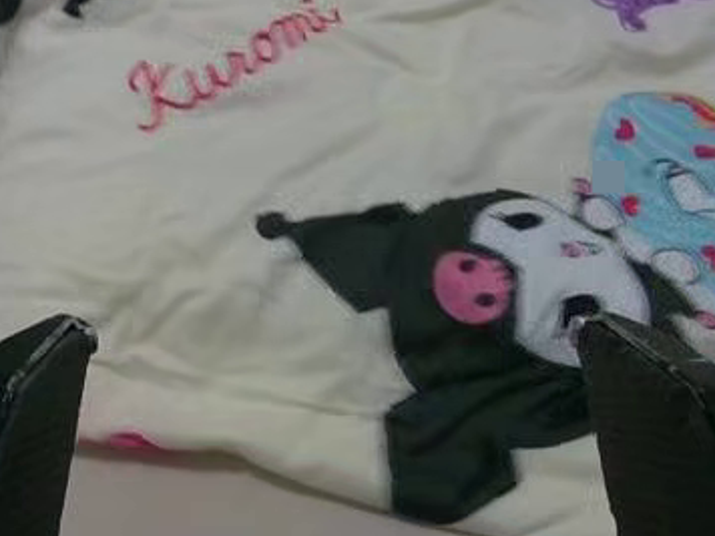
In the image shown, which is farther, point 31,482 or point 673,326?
point 673,326

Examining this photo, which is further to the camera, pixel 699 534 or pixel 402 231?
pixel 402 231

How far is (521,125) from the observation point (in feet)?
1.547

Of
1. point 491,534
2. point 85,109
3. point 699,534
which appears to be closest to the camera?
point 699,534

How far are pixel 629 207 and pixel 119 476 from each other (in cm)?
29.8

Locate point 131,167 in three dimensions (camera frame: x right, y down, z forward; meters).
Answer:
(-0.126, -0.055, 0.451)

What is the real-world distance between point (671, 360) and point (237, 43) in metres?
0.437

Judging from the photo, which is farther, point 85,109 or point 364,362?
point 85,109

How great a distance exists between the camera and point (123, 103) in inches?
18.64

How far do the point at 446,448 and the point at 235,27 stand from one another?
0.276m

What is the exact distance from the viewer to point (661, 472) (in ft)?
0.301

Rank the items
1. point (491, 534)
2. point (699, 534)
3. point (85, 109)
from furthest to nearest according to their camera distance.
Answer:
point (85, 109)
point (491, 534)
point (699, 534)

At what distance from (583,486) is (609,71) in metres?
0.240

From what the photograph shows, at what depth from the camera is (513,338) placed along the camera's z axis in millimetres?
414

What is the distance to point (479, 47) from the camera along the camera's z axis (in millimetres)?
499

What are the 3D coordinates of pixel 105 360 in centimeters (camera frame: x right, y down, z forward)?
(-12.8, 4.7, 40.9)

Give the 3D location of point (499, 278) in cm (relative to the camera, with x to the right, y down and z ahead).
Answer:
(7.0, 0.5, 42.4)

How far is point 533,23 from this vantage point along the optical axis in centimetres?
51.2

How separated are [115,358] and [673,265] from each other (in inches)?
11.17

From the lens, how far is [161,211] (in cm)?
43.5

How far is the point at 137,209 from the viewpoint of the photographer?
435mm

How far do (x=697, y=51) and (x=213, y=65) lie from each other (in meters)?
0.287

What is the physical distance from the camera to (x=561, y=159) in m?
0.461
